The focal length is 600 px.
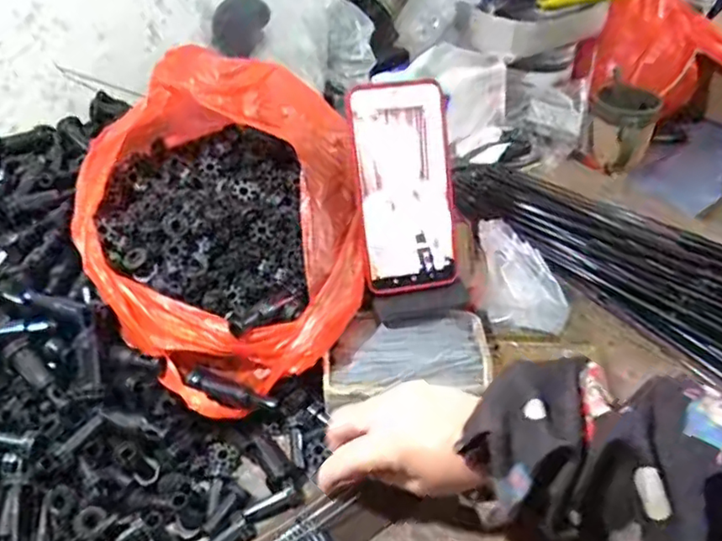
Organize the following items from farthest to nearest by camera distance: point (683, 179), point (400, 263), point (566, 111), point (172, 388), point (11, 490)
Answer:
point (683, 179)
point (566, 111)
point (400, 263)
point (172, 388)
point (11, 490)

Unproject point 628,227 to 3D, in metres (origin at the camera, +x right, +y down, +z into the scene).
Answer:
(0.279, -0.045, 0.631)

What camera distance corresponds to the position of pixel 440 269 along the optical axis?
498 millimetres

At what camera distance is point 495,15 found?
30.12 inches

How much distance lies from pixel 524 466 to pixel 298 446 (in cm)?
18.9

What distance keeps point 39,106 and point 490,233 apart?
0.496m

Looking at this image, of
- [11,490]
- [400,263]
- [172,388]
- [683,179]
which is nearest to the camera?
[11,490]

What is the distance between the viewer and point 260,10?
24.39 inches

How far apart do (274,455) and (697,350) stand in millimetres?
359

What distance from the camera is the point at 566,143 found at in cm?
78.0

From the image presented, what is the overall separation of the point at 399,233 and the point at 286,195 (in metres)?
0.108

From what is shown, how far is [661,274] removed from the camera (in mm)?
558

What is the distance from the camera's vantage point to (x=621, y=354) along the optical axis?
1.722 feet

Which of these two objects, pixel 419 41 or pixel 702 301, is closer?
pixel 702 301

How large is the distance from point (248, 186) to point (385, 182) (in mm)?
127

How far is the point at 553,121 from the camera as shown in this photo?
0.787m

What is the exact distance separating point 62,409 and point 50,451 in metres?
0.035

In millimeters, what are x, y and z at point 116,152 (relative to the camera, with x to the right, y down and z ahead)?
(-193, -93, 477)

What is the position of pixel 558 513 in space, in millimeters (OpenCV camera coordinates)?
(107, 132, 328)

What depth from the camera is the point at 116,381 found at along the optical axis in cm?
43.7

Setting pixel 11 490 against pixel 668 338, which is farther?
pixel 668 338

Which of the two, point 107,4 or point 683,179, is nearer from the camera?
point 107,4

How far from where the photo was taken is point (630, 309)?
54.4cm
